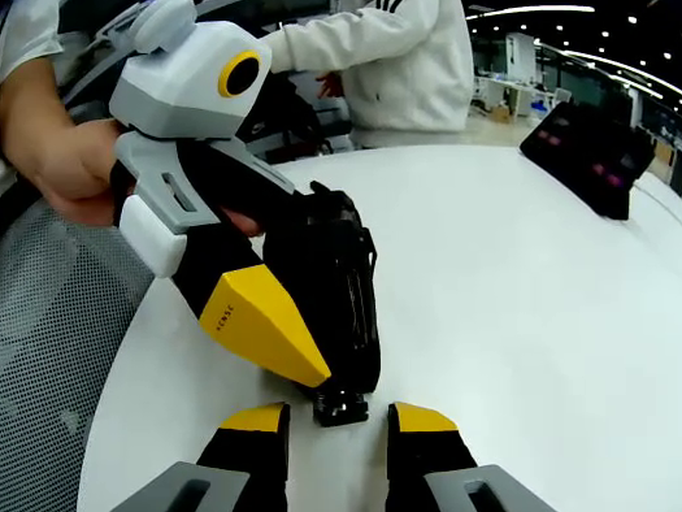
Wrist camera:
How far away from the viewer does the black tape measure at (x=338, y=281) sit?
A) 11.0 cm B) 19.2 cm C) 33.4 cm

A)

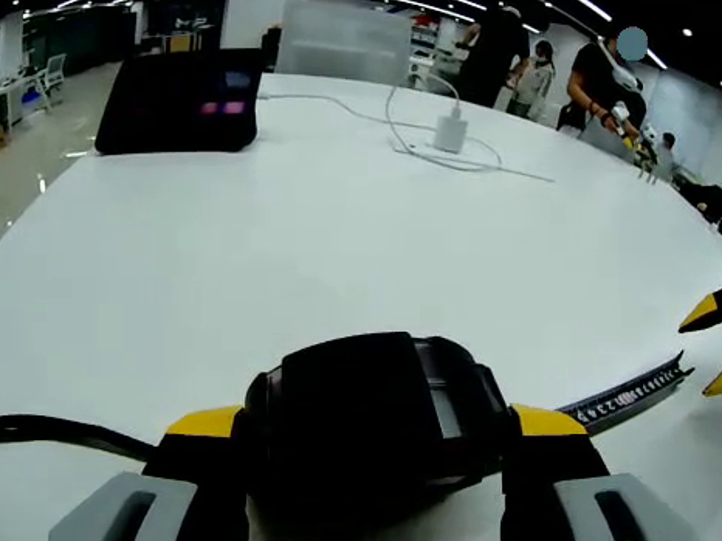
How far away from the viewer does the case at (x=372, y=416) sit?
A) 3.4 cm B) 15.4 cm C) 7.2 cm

C)

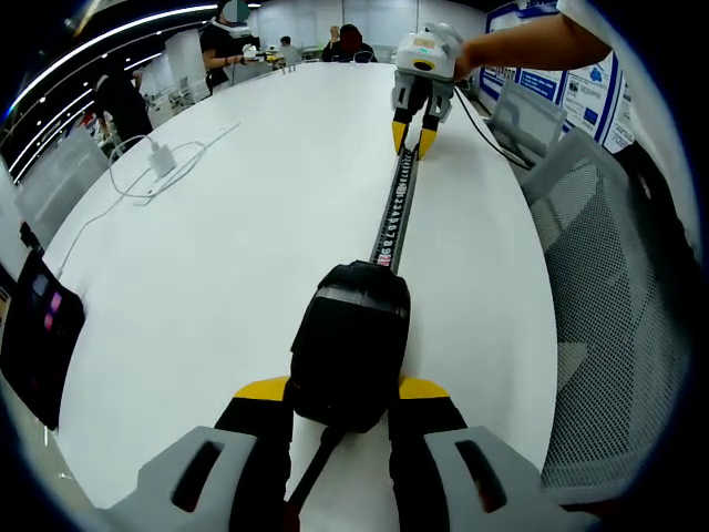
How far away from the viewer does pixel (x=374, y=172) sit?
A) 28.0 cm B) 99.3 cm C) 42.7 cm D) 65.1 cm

A)

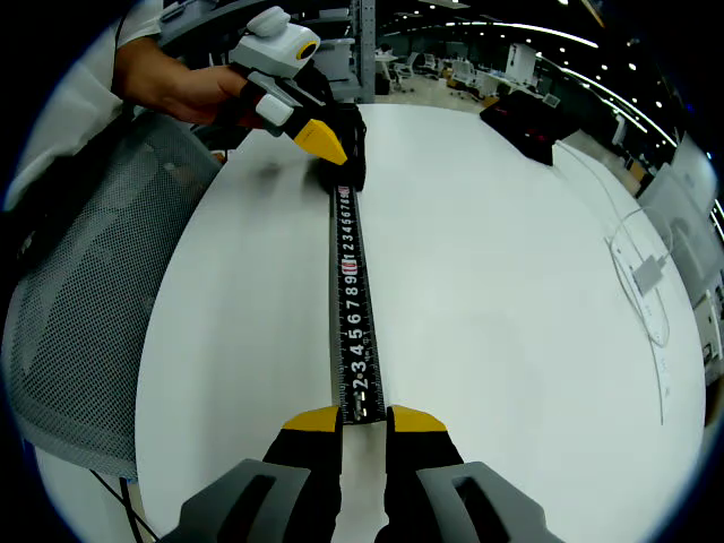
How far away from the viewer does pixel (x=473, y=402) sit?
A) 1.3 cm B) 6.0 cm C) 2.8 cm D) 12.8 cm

D)

